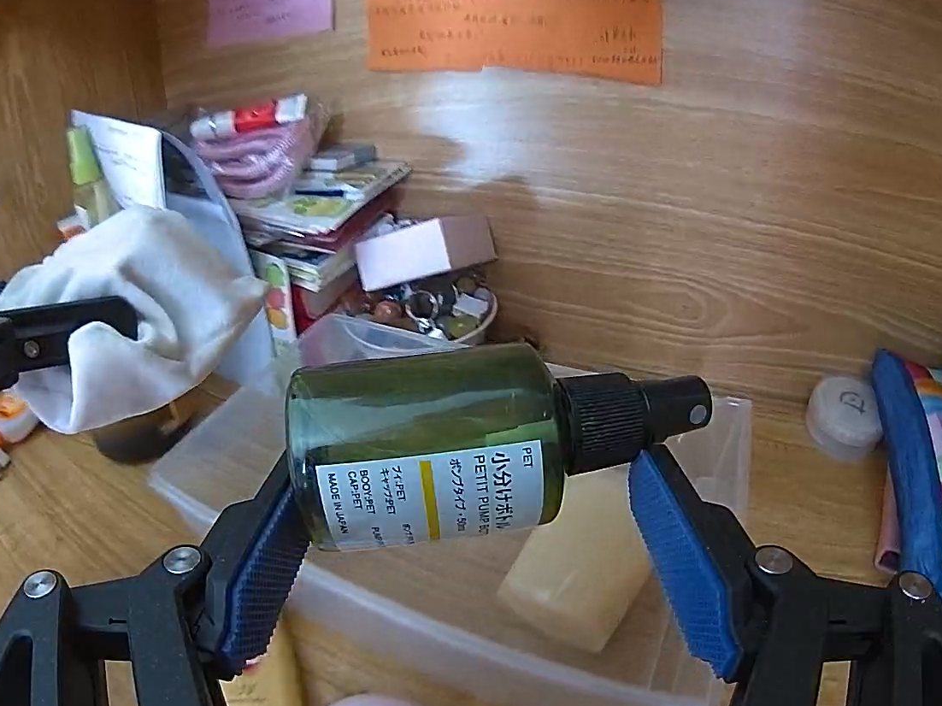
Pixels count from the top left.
Given a 2 cm finger opening, is the dark green spray bottle near (465, 442) too wide? (Y/N)

Y

The black ribbed pump cap near (617, 415) is fixed in place; which horizontal direction should the dark green spray bottle near (465, 442) be shifted to reach it?

right

